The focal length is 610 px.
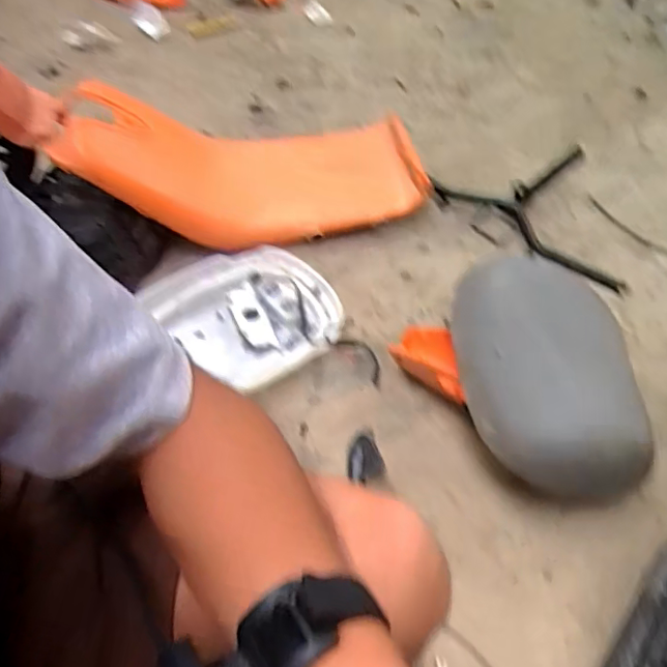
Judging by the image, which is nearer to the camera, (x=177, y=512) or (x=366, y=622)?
(x=366, y=622)

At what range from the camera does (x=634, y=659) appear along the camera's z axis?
1.954 feet

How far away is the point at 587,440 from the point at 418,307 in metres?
0.383

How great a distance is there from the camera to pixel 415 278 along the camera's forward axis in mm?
1085

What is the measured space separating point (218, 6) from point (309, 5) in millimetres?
237

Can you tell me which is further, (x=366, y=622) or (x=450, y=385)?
(x=450, y=385)

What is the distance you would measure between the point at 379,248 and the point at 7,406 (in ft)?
2.993

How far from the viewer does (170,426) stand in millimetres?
322

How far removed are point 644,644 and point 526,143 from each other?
3.446ft

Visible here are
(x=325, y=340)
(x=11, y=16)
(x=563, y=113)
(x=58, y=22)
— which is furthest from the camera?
(x=11, y=16)

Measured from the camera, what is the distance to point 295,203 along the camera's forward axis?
1112 millimetres

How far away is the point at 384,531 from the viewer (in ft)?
1.121

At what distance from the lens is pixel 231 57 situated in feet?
4.758

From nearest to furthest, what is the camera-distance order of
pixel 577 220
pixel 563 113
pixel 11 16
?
pixel 577 220 → pixel 563 113 → pixel 11 16

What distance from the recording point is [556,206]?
48.81 inches

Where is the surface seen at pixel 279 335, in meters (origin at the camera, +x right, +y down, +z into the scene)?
(-0.088, 0.003, 0.988)

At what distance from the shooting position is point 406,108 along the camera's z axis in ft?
4.629

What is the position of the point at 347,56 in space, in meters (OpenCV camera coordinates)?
(0.034, -0.680, 1.501)

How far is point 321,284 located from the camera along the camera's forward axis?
1.030m

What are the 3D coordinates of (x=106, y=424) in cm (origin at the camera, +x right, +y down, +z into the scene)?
(-11.4, 4.6, 30.8)

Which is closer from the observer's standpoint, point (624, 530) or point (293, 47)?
point (624, 530)

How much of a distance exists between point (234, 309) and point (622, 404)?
1.908 ft

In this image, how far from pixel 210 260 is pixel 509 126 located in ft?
2.528
